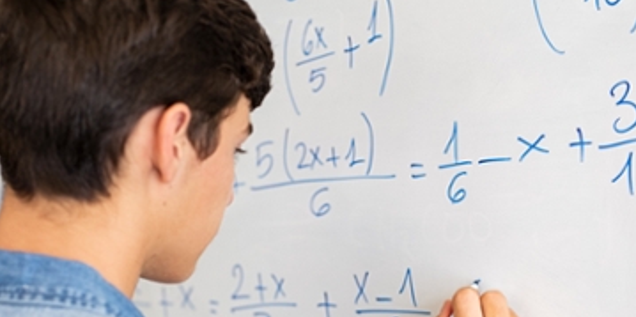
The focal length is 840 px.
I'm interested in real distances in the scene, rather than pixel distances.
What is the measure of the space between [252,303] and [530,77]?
1.39ft

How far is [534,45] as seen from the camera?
0.72 meters

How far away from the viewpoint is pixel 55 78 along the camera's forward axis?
57 centimetres

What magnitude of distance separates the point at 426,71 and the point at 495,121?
0.29ft

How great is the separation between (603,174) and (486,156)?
0.11m

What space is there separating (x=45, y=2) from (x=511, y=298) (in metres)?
0.45

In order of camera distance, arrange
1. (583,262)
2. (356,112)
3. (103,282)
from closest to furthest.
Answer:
(103,282)
(583,262)
(356,112)

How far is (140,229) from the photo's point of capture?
625mm

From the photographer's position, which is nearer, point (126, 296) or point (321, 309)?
point (126, 296)

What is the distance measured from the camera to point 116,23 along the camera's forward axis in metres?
0.57

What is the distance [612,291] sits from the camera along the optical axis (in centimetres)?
68

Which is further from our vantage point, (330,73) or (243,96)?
(330,73)

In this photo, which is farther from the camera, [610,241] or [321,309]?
[321,309]

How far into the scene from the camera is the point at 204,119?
625mm

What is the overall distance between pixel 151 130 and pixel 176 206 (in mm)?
77

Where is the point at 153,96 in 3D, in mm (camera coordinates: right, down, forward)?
(-114, -43, 585)

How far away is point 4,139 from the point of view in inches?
24.1

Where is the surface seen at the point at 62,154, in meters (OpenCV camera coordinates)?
(-0.18, 0.00, 0.59)

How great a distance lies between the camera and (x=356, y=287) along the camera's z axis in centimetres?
85

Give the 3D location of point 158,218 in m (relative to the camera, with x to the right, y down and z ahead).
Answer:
(-0.12, 0.05, 0.64)

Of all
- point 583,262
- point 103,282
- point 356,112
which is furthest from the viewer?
point 356,112

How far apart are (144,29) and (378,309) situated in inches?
15.3

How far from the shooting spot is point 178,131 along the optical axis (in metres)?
0.60
